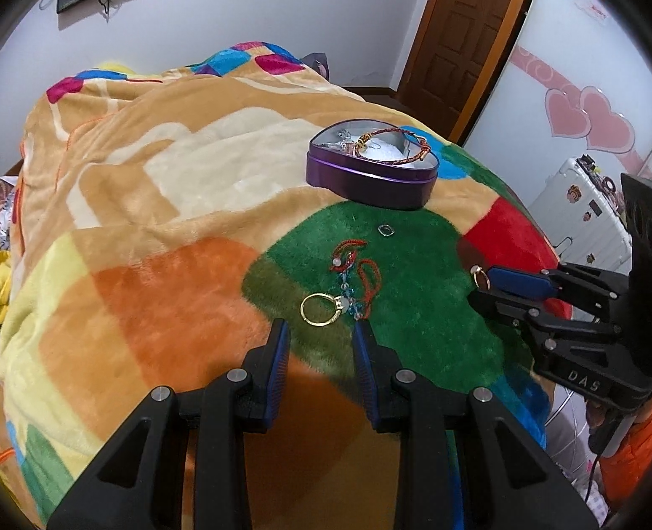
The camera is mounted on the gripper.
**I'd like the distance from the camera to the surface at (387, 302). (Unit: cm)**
14.1 cm

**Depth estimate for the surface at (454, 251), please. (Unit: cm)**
17.0 cm

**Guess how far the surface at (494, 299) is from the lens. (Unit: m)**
0.135 m

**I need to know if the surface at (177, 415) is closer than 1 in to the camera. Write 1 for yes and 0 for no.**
0

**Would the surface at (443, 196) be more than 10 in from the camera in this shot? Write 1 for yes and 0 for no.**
0

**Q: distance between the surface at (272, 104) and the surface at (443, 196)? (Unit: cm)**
21.2 cm

